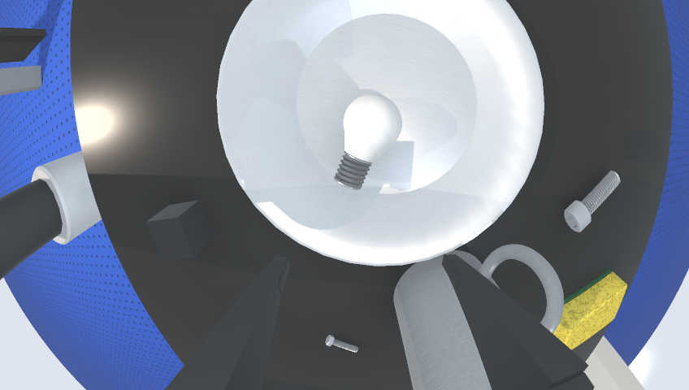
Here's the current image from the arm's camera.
**please estimate depth for the bolt at (341, 344)
[cm]**
21.5cm

**What's nearer the camera in this picture, the plate at (439, 94) or the sponge at (590, 309)?**
The plate

**Can you tell how far the mug at (444, 322) is from the camera, in cm?**
13.1cm

